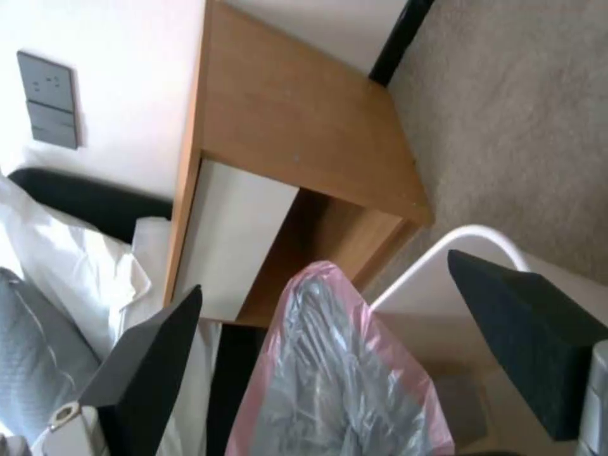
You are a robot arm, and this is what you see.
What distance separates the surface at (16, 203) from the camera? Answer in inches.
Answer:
Approximately 28.9 inches.
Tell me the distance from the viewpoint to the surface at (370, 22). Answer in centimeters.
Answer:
Maybe 66.0 centimeters.
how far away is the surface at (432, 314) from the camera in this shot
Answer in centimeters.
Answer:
Close to 32.2 centimeters.
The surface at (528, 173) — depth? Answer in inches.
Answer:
It's about 17.6 inches away.
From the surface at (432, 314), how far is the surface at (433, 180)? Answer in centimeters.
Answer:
About 33.1 centimeters, straight-line.
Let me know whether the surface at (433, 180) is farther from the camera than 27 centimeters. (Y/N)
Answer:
Y.
